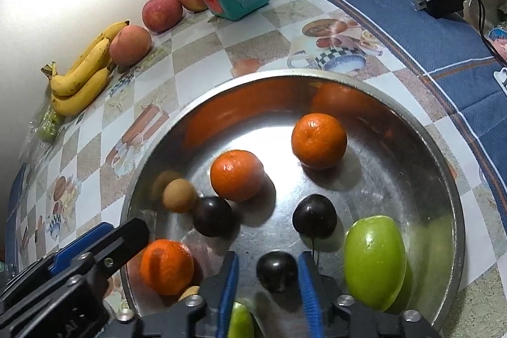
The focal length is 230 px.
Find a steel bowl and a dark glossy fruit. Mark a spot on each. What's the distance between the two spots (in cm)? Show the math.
Steel bowl: pixel (392, 171), depth ≈ 13.9 cm
Dark glossy fruit: pixel (277, 266), depth ≈ 12.3 cm
Difference across the image ≈ 9.9 cm
Depth difference = 13.9 − 12.3 = 1.6 cm
Straight-line distance = √(difference across the image² + depth difference²) = √(9.9² + 1.6²) = 10.0 cm
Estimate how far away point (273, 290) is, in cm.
12.6
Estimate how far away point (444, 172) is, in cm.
10.3
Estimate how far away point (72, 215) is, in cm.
23.0
